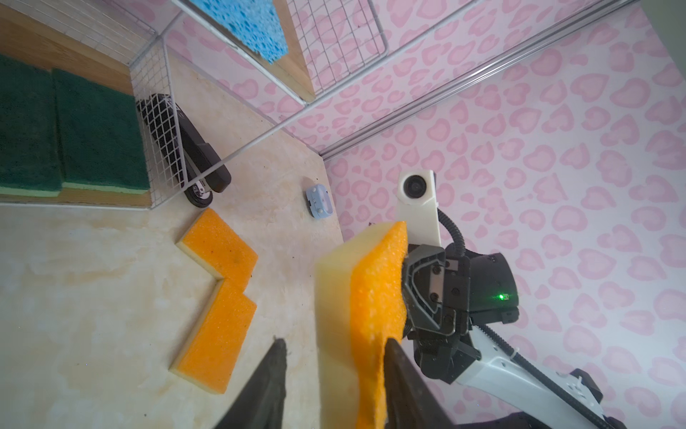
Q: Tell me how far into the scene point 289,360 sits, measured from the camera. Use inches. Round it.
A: 17 in
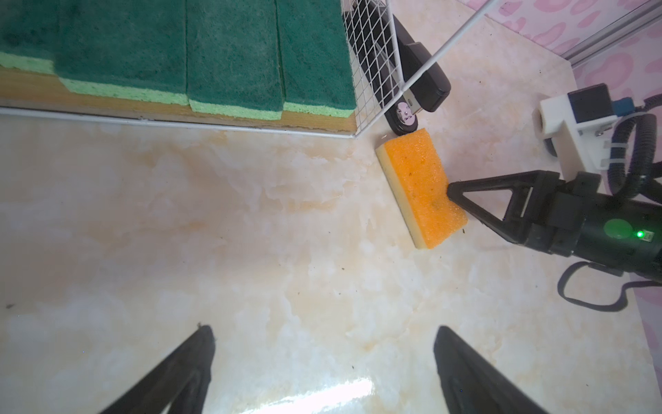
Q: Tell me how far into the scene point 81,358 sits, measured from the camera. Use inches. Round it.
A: 6 in
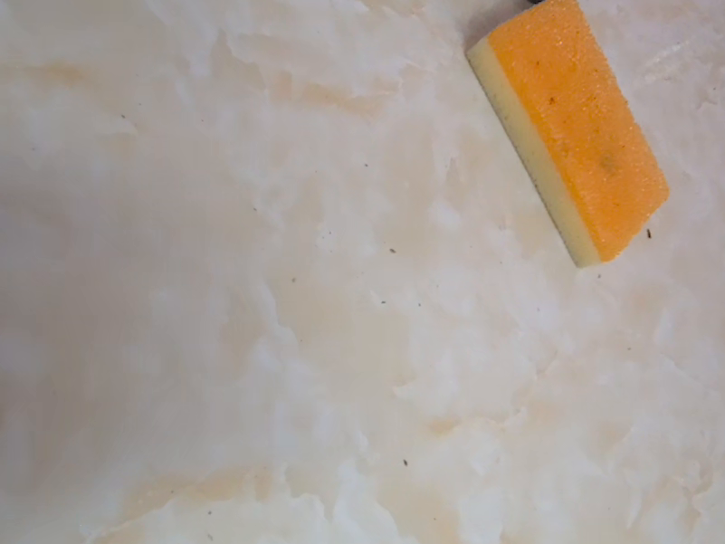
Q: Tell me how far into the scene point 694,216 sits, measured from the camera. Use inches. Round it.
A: 15 in
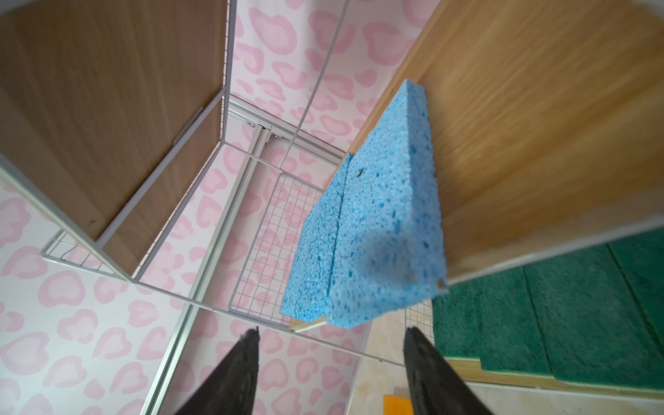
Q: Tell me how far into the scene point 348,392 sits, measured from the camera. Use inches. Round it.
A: 24 in
